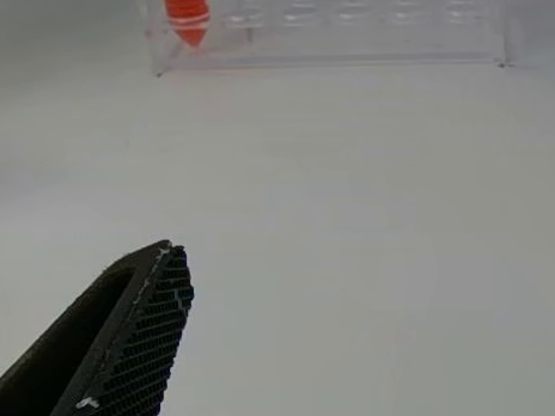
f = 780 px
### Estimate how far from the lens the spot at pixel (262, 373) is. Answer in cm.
30.3 centimeters

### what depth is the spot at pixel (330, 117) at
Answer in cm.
47.7 centimeters

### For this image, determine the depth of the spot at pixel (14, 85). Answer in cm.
56.6 centimeters

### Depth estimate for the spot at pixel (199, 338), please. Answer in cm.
32.5 centimeters

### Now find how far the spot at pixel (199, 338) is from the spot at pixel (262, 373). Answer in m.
0.035 meters

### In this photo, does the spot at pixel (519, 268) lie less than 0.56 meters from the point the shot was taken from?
yes

